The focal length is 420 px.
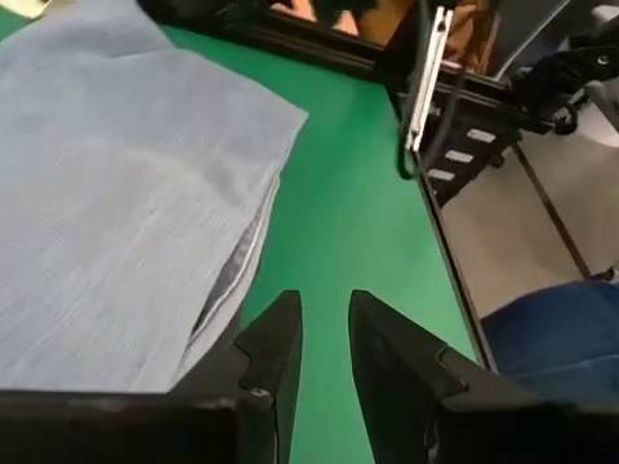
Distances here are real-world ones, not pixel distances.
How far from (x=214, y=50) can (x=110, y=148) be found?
0.732 ft

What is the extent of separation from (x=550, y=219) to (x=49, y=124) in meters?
2.296

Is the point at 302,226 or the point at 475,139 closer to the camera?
the point at 302,226

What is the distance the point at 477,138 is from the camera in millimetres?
617

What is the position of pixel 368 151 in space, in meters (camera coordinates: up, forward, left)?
(0.086, 0.452, -0.061)

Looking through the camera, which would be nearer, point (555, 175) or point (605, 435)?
point (605, 435)

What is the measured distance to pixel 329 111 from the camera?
1.525 feet

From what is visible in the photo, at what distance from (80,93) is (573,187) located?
2665mm

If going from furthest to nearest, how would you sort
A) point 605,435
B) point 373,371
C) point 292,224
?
point 292,224
point 373,371
point 605,435

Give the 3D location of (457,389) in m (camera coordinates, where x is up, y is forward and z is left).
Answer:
(-0.022, 0.060, -0.020)

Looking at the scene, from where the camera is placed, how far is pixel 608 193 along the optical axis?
2.533 m

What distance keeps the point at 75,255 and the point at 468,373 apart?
0.213 meters

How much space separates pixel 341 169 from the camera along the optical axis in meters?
0.417

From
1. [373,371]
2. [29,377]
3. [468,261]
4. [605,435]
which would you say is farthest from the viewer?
[468,261]

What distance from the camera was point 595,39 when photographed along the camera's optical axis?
547mm

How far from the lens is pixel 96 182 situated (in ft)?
0.814

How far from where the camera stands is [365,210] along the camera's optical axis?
0.398 metres

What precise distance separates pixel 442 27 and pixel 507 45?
2.559 ft

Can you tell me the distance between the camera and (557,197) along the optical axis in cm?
227.7

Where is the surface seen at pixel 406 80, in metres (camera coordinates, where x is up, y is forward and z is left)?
(0.190, 0.535, -0.120)

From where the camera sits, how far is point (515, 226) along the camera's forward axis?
6.503ft

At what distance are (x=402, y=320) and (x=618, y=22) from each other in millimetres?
626

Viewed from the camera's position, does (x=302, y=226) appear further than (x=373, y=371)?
Yes
